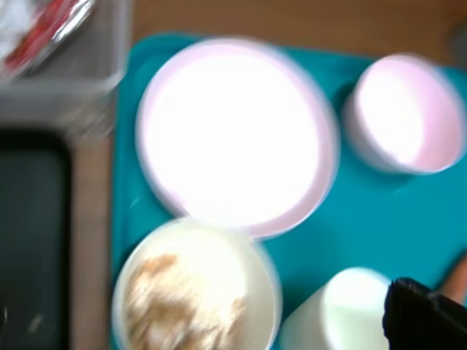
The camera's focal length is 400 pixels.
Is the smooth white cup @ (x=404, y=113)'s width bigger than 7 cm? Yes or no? yes
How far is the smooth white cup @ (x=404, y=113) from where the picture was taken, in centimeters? approximately 43.1 cm
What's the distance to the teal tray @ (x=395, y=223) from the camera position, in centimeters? approximately 39.7 cm
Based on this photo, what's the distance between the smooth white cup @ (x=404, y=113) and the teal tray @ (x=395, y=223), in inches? approximately 4.7 in
